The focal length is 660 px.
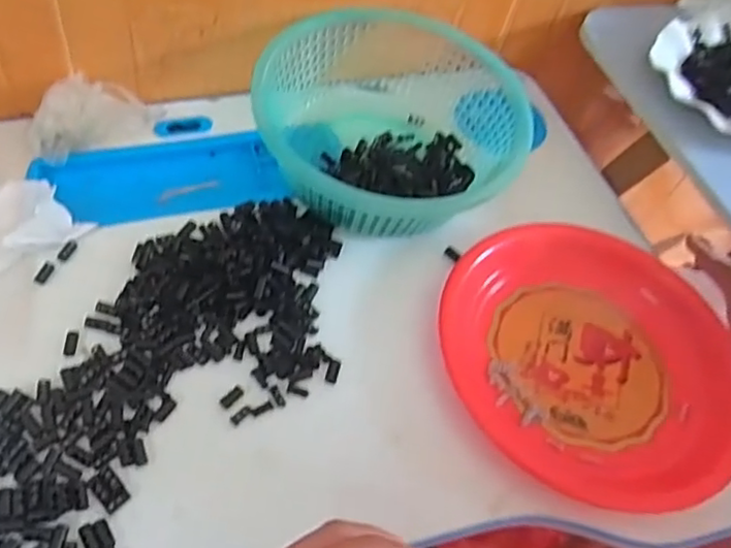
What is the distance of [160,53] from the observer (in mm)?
593

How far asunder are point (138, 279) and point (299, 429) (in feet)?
0.578

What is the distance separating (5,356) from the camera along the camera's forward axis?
0.476 m

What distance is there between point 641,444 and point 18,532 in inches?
17.43

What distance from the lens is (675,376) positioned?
57.5 centimetres

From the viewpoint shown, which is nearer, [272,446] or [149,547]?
[149,547]

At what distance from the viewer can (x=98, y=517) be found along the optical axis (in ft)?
1.423

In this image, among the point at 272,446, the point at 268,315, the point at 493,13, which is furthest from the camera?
the point at 493,13

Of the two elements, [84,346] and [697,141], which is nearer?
[84,346]

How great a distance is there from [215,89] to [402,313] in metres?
0.309

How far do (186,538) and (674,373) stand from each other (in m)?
0.397

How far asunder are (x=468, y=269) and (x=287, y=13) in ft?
0.962

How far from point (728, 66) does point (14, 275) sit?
709 millimetres

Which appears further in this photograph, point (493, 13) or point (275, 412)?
point (493, 13)

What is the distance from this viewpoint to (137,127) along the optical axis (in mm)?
588

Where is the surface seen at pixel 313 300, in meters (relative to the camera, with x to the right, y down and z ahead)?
(-0.046, 0.020, 0.550)

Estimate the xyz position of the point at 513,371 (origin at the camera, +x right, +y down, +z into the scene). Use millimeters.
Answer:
(112, 72, 548)

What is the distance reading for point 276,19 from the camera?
0.603 meters

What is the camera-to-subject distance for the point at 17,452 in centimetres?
44.4

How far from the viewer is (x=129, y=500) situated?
1.460 feet

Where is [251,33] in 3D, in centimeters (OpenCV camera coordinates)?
(-11.3, -23.6, 61.0)

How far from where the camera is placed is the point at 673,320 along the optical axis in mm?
590

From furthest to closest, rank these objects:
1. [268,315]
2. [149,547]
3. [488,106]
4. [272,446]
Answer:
1. [488,106]
2. [268,315]
3. [272,446]
4. [149,547]
